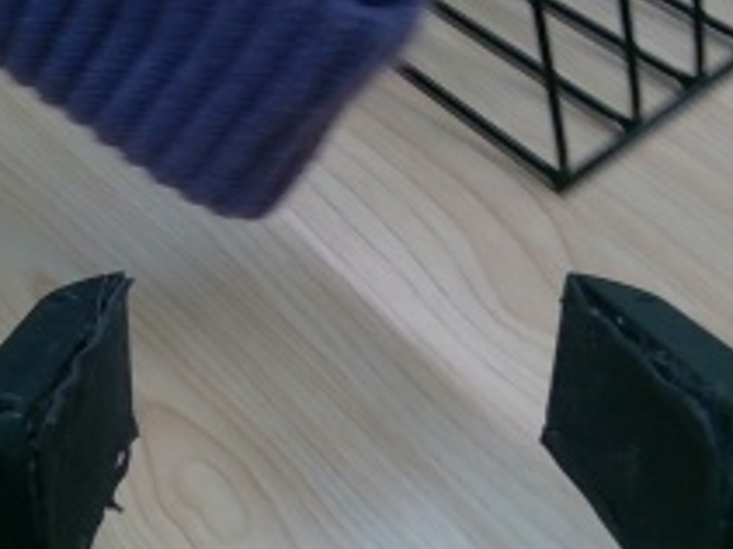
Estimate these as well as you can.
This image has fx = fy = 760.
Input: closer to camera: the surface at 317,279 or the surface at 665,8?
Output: The surface at 317,279 is closer.
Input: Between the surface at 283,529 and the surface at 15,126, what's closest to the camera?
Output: Pretty sure it's the surface at 283,529.
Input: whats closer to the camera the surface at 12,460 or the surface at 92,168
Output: It's the surface at 12,460.
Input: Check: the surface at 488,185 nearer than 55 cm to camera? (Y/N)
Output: Y
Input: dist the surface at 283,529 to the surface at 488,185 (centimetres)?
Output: ~12.1 cm
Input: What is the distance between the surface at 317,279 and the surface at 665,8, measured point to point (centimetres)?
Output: 17.0 cm or so.
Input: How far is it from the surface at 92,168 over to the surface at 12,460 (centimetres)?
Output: Just about 19.9 cm.
